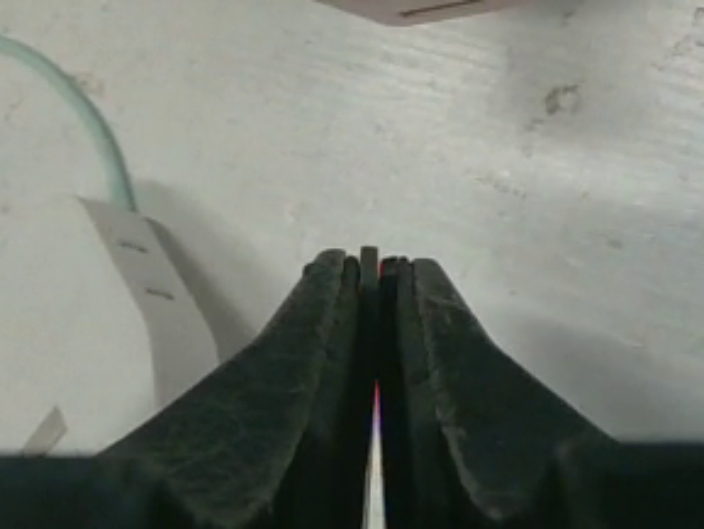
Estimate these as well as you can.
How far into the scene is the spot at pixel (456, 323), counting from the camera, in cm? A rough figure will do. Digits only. 11
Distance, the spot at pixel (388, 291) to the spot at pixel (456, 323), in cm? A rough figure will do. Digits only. 2
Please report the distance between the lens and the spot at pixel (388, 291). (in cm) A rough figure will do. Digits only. 13
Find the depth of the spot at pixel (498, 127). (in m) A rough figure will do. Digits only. 0.19
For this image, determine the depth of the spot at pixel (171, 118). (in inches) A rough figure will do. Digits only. 9
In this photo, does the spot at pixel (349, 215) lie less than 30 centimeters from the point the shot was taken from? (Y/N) Y
